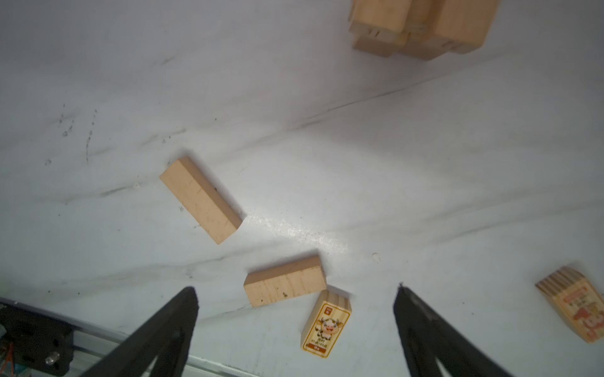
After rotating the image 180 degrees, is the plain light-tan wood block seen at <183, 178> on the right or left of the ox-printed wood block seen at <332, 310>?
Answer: right
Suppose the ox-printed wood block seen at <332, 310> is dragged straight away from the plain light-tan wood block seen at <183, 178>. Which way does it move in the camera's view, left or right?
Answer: right
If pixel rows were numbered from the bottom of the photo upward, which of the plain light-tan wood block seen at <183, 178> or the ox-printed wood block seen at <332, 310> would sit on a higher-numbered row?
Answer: the plain light-tan wood block
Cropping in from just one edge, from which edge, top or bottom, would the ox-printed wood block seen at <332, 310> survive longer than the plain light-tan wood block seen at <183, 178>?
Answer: top
